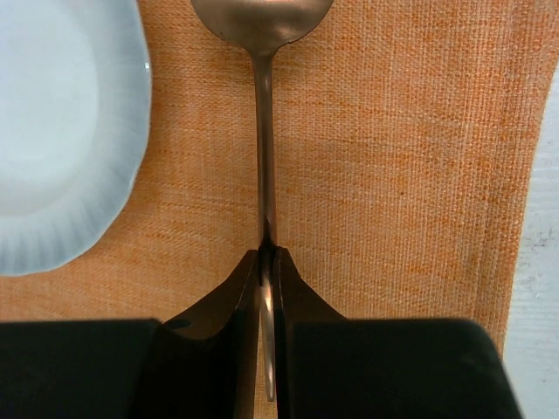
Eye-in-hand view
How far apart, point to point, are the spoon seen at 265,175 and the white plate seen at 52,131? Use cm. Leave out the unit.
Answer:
11.3
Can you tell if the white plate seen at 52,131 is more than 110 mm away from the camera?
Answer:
Yes
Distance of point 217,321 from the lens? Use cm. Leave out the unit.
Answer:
7.4
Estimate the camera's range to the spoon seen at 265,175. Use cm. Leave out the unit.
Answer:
16.0
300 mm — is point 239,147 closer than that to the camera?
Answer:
Yes
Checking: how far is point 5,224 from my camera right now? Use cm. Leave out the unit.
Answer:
17.0
